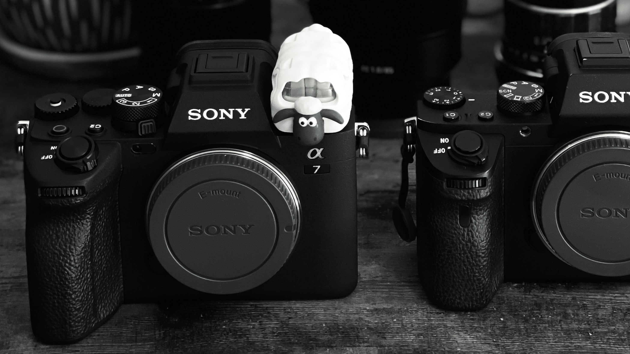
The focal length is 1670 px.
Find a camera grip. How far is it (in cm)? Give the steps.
Pixel: (73, 261)
Opposite edges: (64, 342), (109, 172)
Size in the image = √((109 - 64)² + (342 - 172)²) = 176 px
Physical size ≈ 6.9 cm
Depth = focal length × physical size / size in the image = 1670 × 6.9 / 176 = 65.5 cm
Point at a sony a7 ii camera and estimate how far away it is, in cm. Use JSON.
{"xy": [571, 178], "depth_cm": 65.7}
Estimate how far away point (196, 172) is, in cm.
65.1
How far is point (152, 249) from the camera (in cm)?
66.5
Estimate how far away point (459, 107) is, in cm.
67.8
